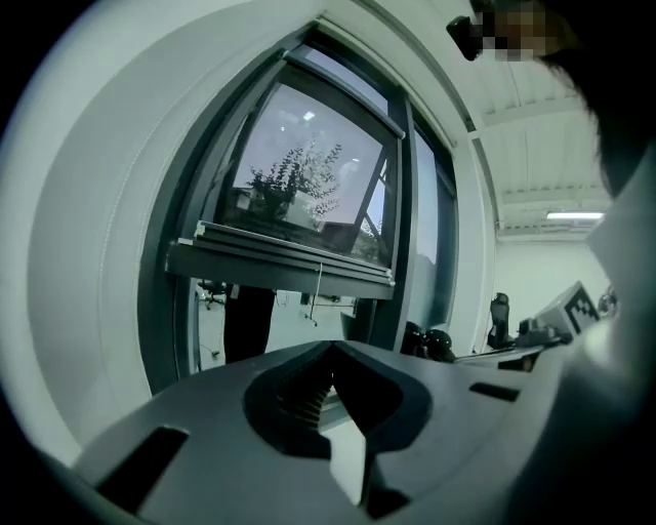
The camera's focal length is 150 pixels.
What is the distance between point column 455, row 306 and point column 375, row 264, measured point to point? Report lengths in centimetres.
Looks like 97.1 cm.
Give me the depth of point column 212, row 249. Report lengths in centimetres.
28.7 cm.
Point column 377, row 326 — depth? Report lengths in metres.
It's 0.649 m away.
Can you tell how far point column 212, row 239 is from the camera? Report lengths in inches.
Estimated at 11.3 in.
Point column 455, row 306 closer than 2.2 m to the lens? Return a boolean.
true
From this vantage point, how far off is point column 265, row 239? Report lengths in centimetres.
The depth is 35.6 cm.
